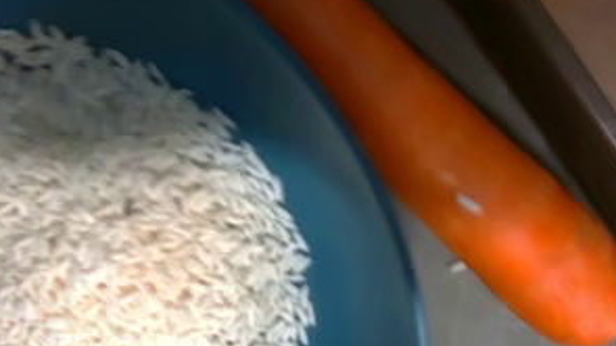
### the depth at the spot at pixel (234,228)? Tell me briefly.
Around 0.173 metres.

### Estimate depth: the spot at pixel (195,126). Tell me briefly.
Estimated at 0.172 metres.

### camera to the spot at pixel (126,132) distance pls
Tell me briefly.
Its depth is about 0.173 metres.

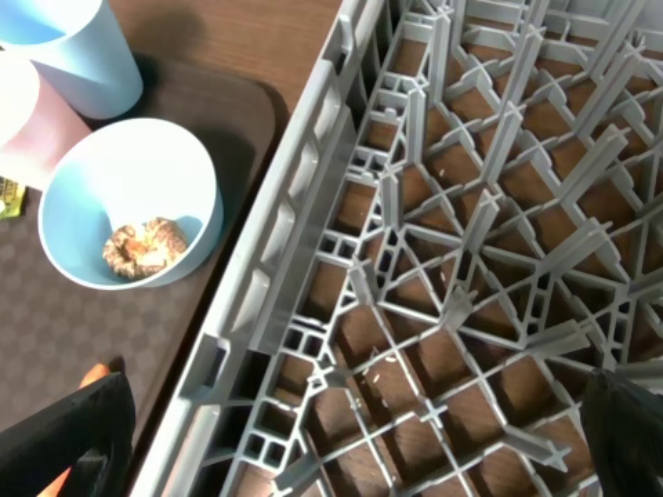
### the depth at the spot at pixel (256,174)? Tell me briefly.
Around 0.338 metres.

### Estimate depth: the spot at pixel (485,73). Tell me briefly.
Estimated at 0.316 metres.

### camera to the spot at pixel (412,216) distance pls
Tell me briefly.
Its depth is about 0.301 metres.

